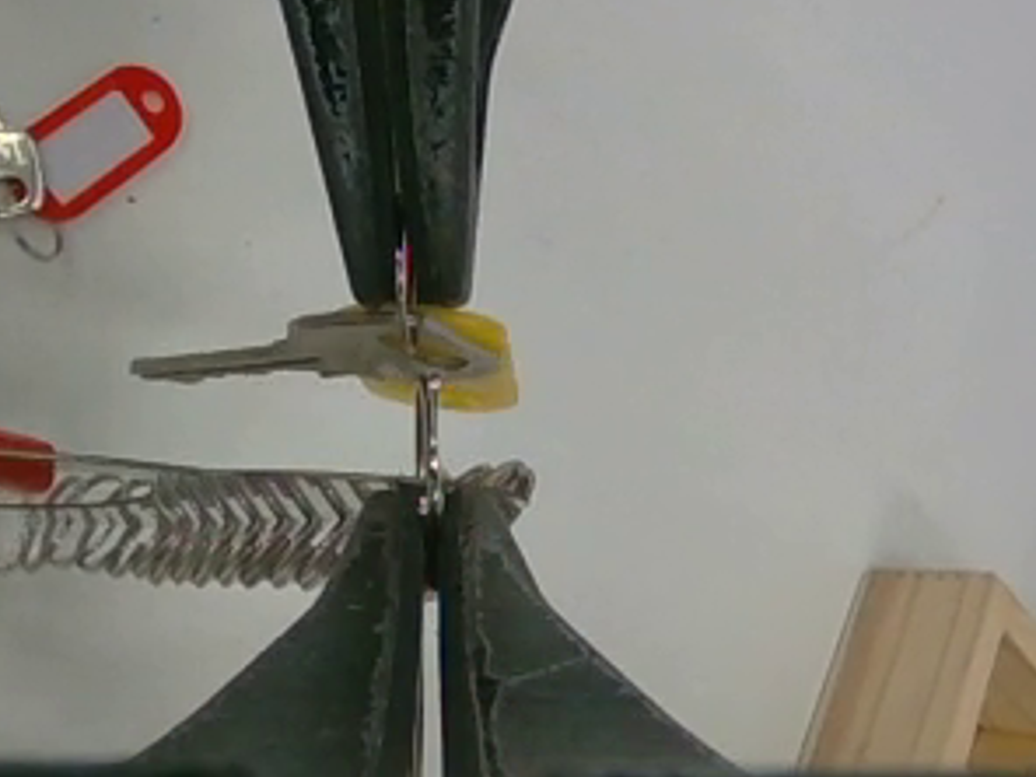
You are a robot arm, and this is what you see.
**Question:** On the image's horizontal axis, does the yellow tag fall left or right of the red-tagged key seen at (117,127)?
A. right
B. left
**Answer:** A. right

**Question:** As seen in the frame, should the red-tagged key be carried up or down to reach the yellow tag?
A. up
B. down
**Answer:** B. down

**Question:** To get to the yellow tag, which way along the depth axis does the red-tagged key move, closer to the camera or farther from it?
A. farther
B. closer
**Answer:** B. closer

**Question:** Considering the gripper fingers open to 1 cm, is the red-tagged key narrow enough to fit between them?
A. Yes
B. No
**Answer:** B. No

